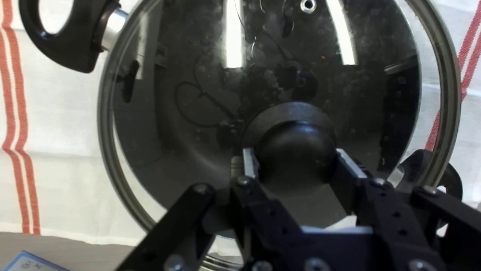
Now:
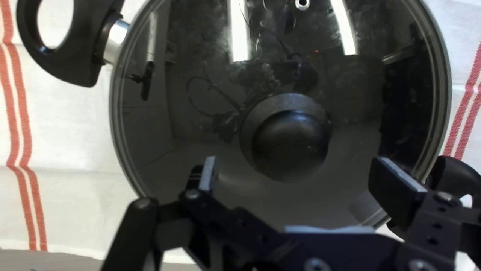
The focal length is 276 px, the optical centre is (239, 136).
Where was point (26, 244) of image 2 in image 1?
[19, 227]
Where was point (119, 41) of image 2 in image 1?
[117, 29]
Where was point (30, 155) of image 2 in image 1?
[26, 139]
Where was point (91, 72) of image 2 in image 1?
[89, 58]
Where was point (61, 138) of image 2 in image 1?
[57, 124]
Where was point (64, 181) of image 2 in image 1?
[59, 166]
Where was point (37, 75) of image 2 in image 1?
[35, 61]
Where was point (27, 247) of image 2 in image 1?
[20, 230]
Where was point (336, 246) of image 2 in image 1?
on the gripper
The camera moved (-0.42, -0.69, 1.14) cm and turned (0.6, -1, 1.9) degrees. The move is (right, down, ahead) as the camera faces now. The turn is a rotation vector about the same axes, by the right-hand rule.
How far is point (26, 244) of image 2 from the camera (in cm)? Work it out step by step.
In image 1: (19, 227)
Lens distortion: small
With the camera's turn undone = (19, 227) rotated by (-0.6, 1, -1.9) degrees = (29, 236)
Parallax in y = 236 − 244 = -8 px, too small to triangulate
Estimated depth ≈ 38.2 cm
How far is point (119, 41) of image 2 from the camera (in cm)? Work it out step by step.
In image 1: (117, 29)
Lens distortion: small
With the camera's turn undone = (117, 29) rotated by (-0.6, 1, -1.9) degrees = (120, 37)
Parallax in y = 37 − 41 = -4 px, too small to triangulate
Estimated depth ≈ 20.7 cm
